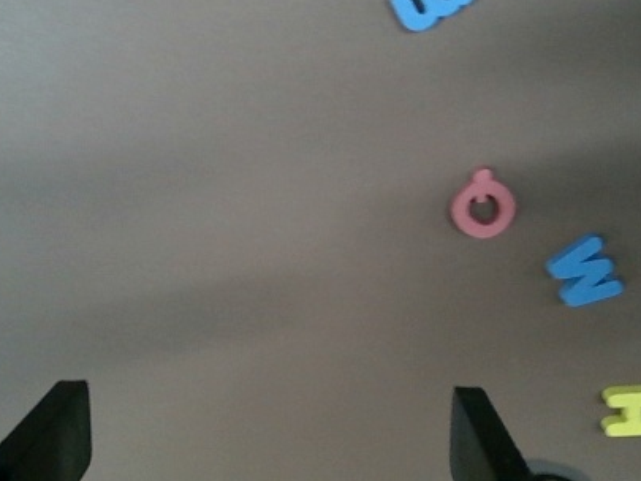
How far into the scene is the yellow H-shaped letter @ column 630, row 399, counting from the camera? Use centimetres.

36.3 centimeters

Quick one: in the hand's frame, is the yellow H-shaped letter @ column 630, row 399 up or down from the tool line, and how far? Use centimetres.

Down: 8.4 centimeters

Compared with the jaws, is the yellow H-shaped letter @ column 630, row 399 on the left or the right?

Right

